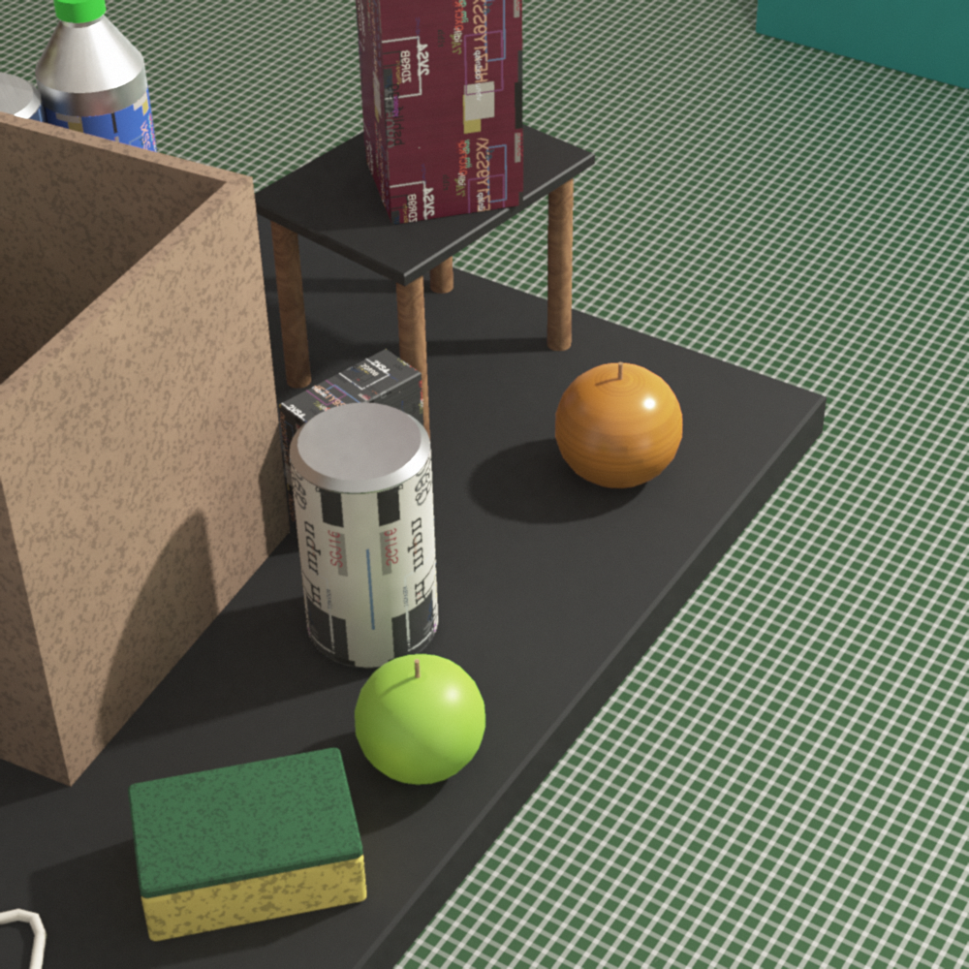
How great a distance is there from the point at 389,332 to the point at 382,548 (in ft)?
0.979

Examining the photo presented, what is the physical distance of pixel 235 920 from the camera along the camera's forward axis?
0.862 metres

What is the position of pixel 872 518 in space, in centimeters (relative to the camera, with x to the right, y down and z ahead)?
(45.8, 4.1, 234.3)

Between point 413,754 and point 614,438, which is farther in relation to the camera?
point 614,438

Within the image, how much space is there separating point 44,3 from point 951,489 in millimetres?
1858

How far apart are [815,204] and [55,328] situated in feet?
6.516

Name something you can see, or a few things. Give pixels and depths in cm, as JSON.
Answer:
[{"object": "sponge", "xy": [246, 843], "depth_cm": 85.6}]

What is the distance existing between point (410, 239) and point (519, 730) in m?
0.270

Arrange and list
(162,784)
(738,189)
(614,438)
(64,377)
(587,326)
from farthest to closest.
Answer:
(738,189), (587,326), (614,438), (162,784), (64,377)

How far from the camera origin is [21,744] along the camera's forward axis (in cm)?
92.7

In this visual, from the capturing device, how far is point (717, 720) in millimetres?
2101

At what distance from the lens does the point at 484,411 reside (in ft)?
3.747

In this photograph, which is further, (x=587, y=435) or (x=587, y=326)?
(x=587, y=326)

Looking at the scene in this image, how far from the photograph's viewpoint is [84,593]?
0.892 metres

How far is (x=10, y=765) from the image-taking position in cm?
94.1

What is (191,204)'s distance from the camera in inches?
37.02

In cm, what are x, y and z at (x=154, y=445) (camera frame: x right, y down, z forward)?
(-15.2, -1.8, 91.1)

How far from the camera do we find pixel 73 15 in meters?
1.190
